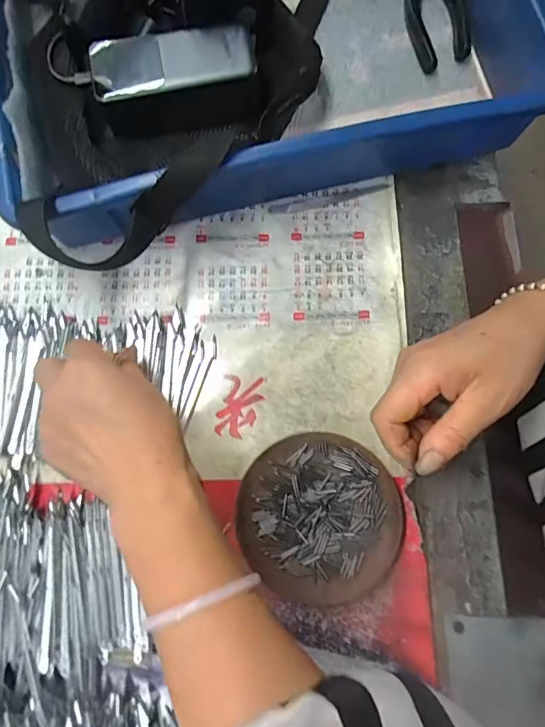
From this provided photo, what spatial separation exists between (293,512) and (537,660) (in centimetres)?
19.5

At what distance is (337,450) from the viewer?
338 millimetres

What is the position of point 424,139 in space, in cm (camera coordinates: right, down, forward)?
(11.9, -17.6, 34.7)

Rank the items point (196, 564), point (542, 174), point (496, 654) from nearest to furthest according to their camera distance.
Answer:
1. point (196, 564)
2. point (496, 654)
3. point (542, 174)

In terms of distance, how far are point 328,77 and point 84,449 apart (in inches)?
14.76

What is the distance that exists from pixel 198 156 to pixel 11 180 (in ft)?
0.441

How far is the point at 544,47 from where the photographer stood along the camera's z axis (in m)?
0.334

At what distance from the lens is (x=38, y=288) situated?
37.1cm

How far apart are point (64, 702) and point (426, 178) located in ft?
1.608

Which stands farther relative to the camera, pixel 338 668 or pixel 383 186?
pixel 383 186

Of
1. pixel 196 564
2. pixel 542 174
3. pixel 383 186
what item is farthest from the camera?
pixel 542 174

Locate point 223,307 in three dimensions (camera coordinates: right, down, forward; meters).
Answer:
(-0.041, -0.047, 0.372)

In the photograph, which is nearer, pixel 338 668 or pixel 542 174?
pixel 338 668

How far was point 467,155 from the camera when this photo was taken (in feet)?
1.228

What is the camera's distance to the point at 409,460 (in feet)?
0.892

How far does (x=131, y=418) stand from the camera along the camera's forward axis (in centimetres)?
24.9

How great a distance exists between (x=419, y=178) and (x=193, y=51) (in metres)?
0.214

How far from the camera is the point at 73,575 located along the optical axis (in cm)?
30.5

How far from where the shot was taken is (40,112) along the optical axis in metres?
0.358

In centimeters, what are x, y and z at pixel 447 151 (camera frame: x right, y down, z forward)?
(14.6, -17.6, 36.8)

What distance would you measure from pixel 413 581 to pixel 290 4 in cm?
50.6

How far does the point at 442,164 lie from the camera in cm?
38.2

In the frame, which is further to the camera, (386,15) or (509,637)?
(386,15)
